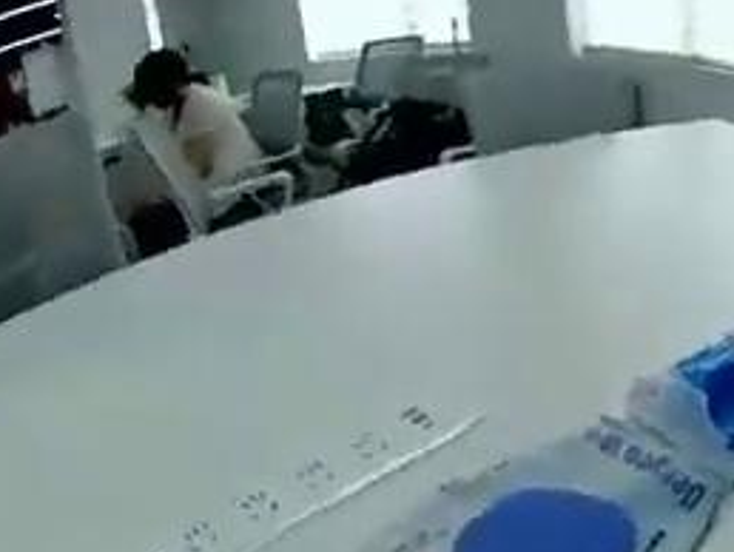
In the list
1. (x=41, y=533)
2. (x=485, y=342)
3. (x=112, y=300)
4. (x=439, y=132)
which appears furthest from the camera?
(x=439, y=132)

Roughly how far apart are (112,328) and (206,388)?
0.23 metres

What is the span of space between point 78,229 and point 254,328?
1.596ft

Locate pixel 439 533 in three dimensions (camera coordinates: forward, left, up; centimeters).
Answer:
(29.6, -3.7, -13.4)

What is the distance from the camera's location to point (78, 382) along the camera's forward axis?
0.56 metres

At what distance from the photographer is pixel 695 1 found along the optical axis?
6.795 feet

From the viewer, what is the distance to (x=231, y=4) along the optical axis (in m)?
5.37

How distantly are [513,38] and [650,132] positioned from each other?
1.79m

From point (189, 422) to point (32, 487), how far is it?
0.472 feet

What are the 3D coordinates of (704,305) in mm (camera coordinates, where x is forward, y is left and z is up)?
(522, -323, -16)

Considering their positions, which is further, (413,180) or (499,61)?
(499,61)

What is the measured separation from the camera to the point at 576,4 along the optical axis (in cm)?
256.3

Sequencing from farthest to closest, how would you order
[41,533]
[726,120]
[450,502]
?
[726,120] → [41,533] → [450,502]

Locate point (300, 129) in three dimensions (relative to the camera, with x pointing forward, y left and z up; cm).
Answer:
(287.4, 32.8, 71.7)

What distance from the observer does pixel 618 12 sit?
7.939ft

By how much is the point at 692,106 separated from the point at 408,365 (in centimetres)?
229.2

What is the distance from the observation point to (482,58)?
3130 millimetres

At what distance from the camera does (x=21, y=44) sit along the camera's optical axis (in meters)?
5.01

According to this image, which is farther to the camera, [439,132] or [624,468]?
[439,132]

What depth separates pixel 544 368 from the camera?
457 millimetres

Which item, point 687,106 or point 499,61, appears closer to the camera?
point 687,106

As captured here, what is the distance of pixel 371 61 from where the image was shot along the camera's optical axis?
346.8cm

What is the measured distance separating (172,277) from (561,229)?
1.660 feet
